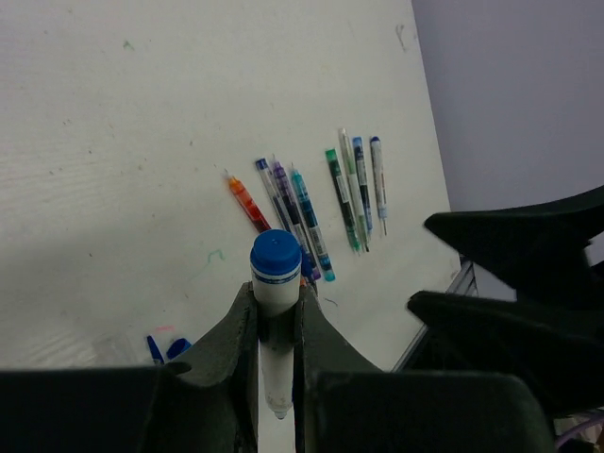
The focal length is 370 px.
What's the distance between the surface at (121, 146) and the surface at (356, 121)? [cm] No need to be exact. 30 centimetres
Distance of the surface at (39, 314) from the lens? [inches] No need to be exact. 7 inches
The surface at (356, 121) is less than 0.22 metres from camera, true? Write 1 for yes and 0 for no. 0
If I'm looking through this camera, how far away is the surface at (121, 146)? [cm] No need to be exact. 22 centimetres
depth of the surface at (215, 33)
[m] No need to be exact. 0.29 metres
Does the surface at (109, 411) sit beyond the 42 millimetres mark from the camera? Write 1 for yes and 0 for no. 0
